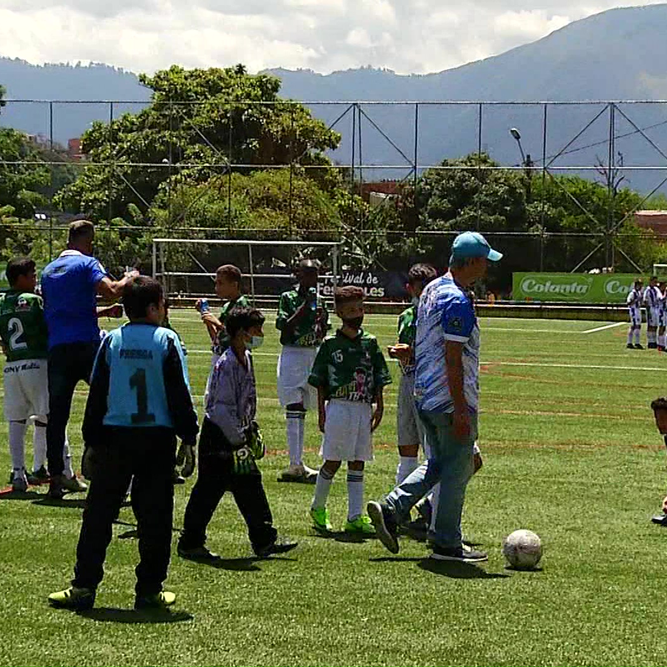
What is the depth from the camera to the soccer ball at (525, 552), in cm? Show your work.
Edges: (522, 529), (522, 570)
Actual size across the line of sight: about 26.2 cm
Size in pixels = 570 - 529 = 41 px
Focal length: about 1330 px
Distance = focal length * actual size / size in pixels = 1330 * 26.2 / 41 = 849.9 cm
